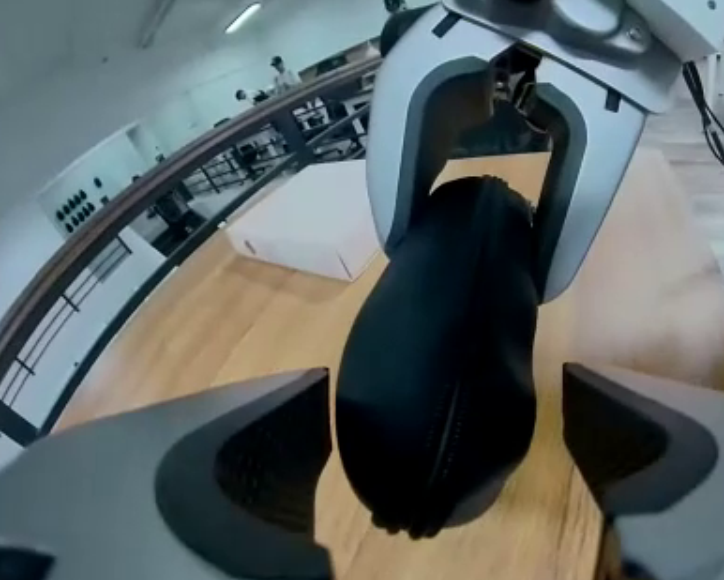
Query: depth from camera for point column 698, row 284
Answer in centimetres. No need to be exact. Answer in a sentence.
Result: The depth of point column 698, row 284 is 14 centimetres.
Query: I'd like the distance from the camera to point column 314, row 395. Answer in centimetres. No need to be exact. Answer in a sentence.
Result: The range from the camera to point column 314, row 395 is 9 centimetres.
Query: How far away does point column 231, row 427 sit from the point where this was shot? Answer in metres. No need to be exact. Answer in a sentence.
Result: From where the picture was taken, point column 231, row 427 is about 0.06 metres away.
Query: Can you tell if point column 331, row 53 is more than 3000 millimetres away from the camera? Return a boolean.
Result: True
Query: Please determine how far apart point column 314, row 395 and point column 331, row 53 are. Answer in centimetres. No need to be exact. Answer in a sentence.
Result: Between point column 314, row 395 and point column 331, row 53, the distance is 552 centimetres.
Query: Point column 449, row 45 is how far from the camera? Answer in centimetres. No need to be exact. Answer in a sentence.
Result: Relative to the camera, point column 449, row 45 sits at a depth of 9 centimetres.
